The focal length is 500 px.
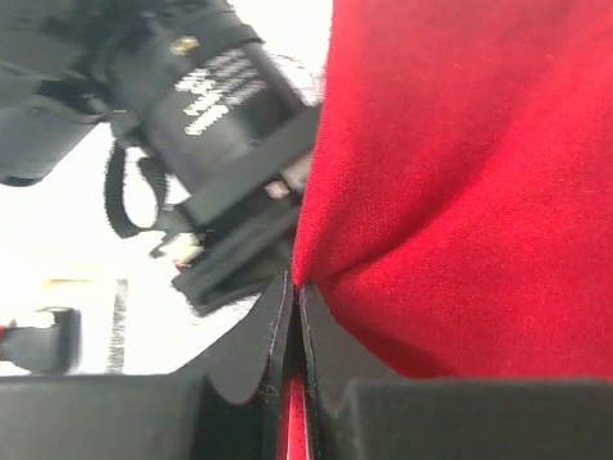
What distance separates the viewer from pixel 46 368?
0.158m

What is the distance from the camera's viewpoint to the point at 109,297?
17.3cm

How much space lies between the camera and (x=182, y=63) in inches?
6.31

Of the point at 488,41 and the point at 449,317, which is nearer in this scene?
the point at 449,317

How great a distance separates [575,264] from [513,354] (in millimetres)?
32

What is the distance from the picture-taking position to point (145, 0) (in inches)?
6.25

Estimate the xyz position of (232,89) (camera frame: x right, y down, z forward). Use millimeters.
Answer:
(-24, -45, 160)

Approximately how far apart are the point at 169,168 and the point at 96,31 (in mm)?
49

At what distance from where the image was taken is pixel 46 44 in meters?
0.136

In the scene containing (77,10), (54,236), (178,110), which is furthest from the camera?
(54,236)

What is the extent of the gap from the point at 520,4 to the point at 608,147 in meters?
0.067

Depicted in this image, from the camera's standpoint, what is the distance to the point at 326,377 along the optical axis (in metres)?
0.077

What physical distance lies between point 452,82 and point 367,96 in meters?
0.032

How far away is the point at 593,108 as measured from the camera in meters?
0.156

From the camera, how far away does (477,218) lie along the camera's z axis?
0.151 meters

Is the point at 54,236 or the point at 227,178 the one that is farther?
the point at 54,236

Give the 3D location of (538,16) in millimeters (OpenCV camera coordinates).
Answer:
(84, -78, 182)

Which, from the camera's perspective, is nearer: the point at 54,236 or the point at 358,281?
the point at 358,281

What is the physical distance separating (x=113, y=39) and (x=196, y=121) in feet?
0.129

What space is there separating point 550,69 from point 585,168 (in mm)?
41

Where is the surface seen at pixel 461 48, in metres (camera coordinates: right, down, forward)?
(0.054, -0.063, 0.174)

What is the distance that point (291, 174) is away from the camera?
0.507ft

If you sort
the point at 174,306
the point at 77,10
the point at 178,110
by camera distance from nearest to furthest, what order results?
1. the point at 77,10
2. the point at 178,110
3. the point at 174,306
